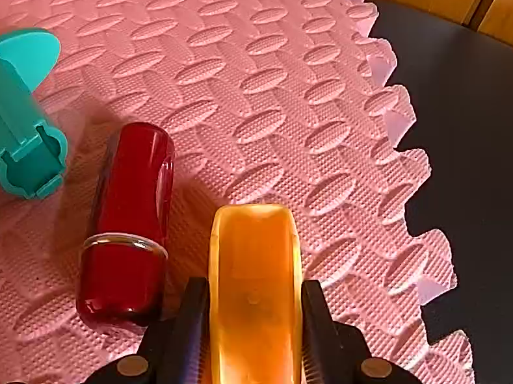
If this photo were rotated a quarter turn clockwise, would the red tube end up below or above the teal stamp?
Below
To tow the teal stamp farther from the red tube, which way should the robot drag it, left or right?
Left
